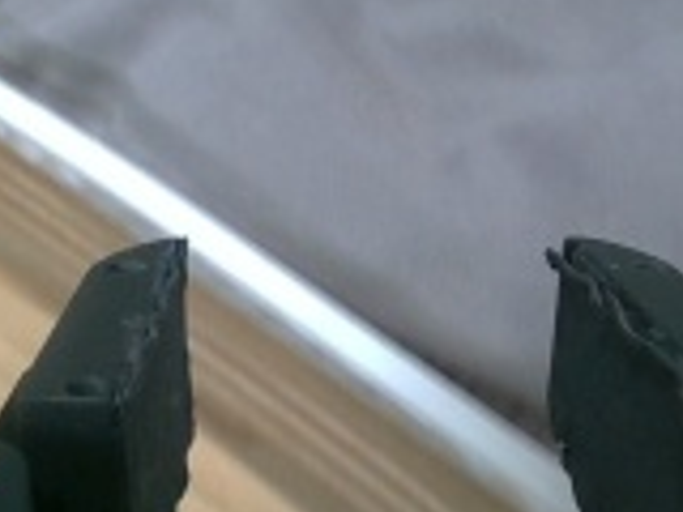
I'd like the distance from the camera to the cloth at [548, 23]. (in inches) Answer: 8.4 in
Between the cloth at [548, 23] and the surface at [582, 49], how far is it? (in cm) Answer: 1.0 cm
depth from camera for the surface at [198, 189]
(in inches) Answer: 8.3 in
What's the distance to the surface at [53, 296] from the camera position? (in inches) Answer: 9.3 in
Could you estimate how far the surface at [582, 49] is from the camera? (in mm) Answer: 209 mm
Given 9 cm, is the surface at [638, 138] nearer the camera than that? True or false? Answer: false
